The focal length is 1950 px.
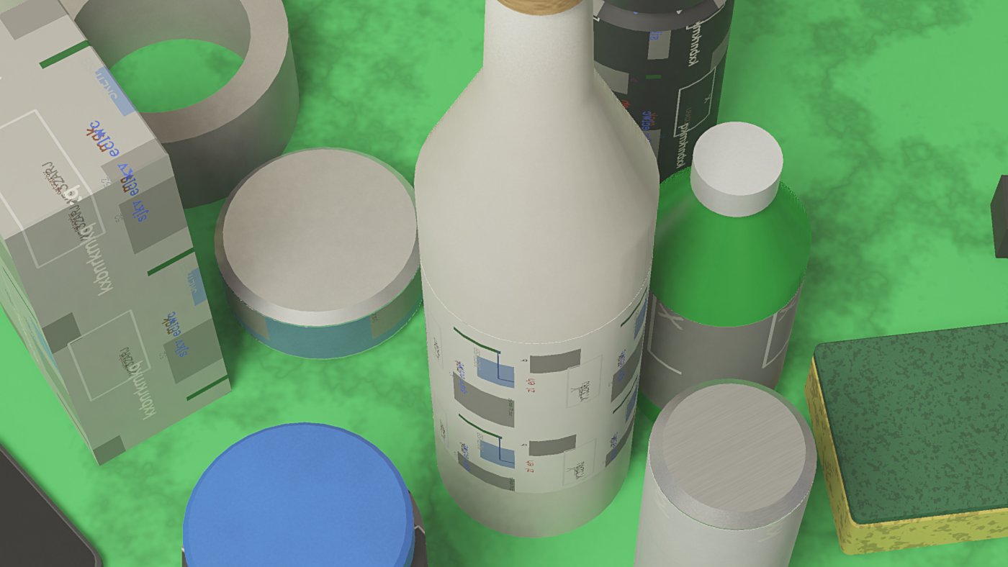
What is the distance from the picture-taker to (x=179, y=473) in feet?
2.480

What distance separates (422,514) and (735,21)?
276mm

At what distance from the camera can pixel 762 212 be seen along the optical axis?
659mm

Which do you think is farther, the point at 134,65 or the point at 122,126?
the point at 134,65

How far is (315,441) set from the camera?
1.957 feet

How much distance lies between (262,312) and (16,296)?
103 millimetres

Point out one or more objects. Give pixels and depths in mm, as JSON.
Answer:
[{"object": "box", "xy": [96, 242], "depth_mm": 647}, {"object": "bottle", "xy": [723, 268], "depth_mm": 667}]

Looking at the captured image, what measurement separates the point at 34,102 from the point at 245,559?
17.6 cm

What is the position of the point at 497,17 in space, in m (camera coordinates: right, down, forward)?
(-0.002, -0.071, 0.520)

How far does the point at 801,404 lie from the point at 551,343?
19.0cm

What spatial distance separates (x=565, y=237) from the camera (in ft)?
1.881

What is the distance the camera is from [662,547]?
2.092 ft

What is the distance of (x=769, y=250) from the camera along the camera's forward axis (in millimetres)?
667

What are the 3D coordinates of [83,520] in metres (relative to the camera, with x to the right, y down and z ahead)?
(-0.161, 0.091, 0.746)

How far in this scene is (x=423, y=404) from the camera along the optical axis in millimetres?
771

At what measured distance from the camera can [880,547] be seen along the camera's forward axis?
28.81 inches

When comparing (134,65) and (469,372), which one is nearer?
(469,372)
